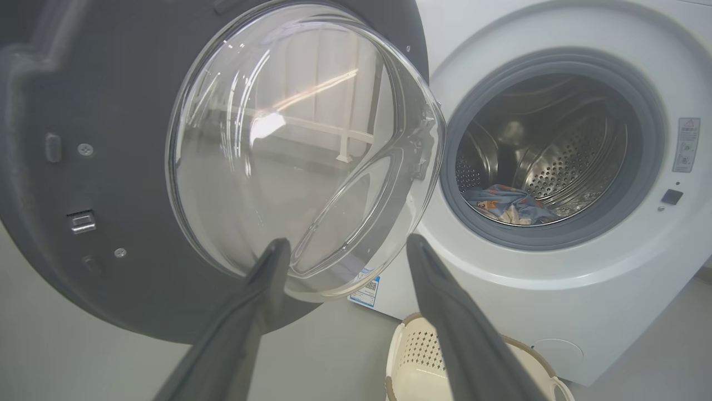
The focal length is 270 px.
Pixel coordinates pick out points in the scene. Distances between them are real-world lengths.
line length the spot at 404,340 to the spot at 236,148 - 464 millimeters
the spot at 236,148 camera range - 196 millimeters
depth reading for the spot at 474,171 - 762 millimeters
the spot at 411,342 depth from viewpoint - 535 millimeters
